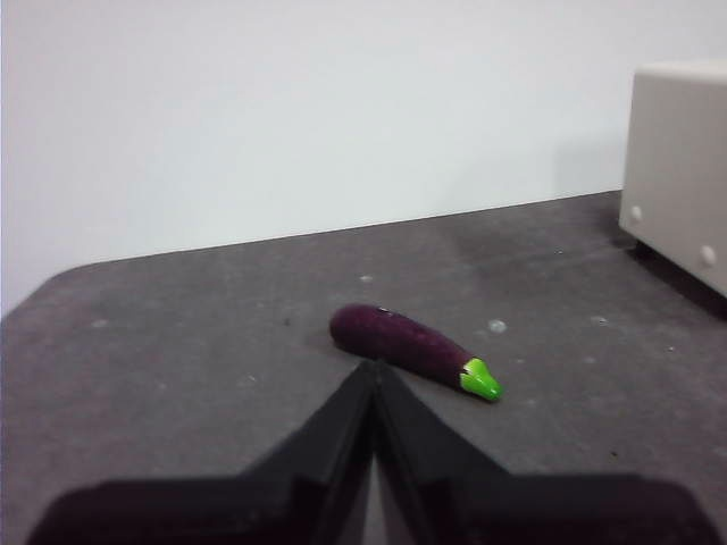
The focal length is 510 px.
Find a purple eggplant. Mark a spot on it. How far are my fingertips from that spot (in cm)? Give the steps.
Where the fingertips would meet: pixel (376, 396), depth ~ 12.3 cm
Purple eggplant: pixel (403, 342), depth ~ 41.9 cm
Ahead = object depth - fingertip depth = 41.9 - 12.3 = 29.6 cm
Right of the fingertips ~ 2.5 cm
Down from the fingertips ~ 2.7 cm
Total distance = sqrt(ahead**2 + right**2 + down**2) = sqrt(29.6**2 + 2.5**2 + 2.7**2) = 29.8 cm
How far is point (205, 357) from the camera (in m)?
0.487
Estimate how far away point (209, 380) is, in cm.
45.0
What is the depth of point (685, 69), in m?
0.457
